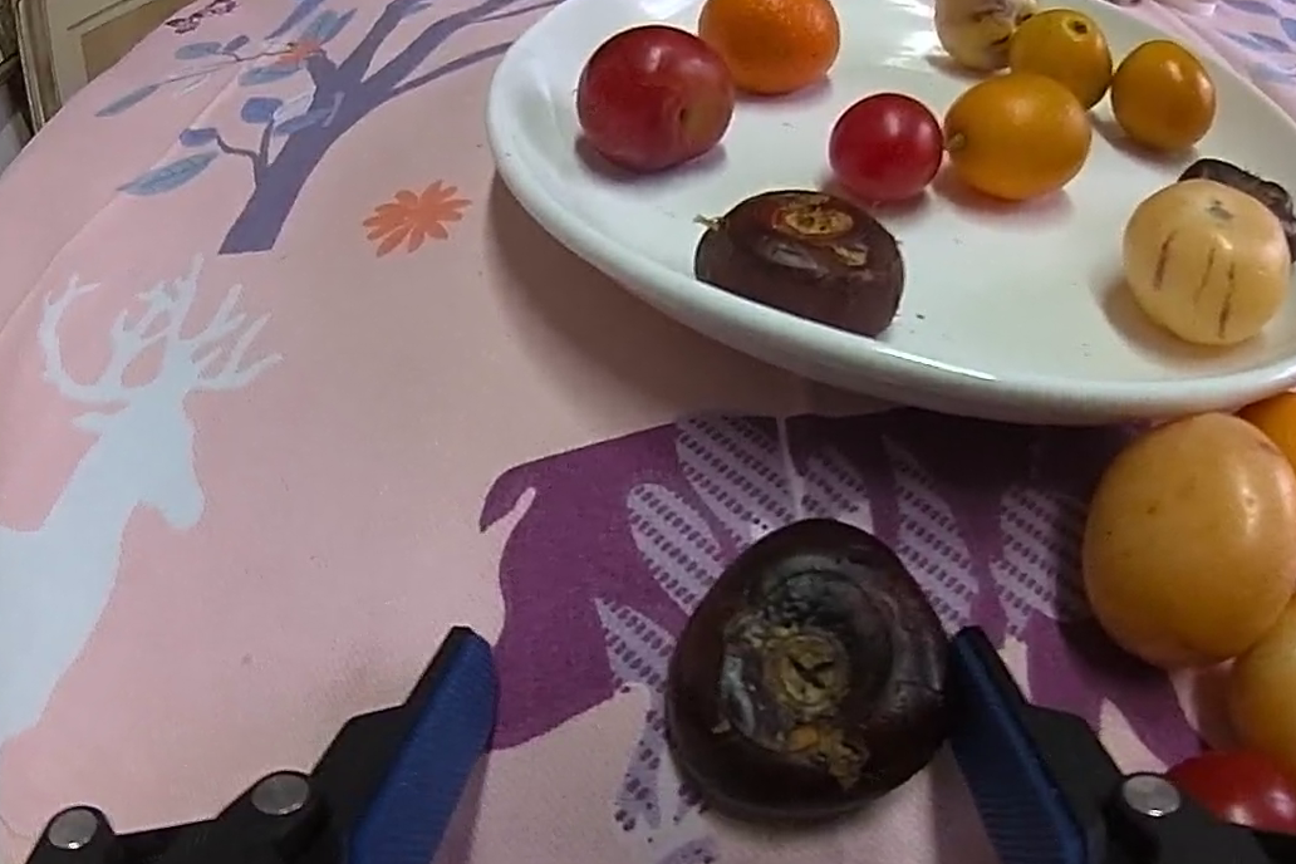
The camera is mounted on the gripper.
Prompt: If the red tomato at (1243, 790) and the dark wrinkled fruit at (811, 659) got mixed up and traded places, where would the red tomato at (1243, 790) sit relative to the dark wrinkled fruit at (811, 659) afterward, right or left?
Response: left

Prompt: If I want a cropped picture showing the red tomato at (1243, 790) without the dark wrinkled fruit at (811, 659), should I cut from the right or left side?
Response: left

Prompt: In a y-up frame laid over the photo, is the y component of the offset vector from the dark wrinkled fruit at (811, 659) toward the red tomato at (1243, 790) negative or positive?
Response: negative

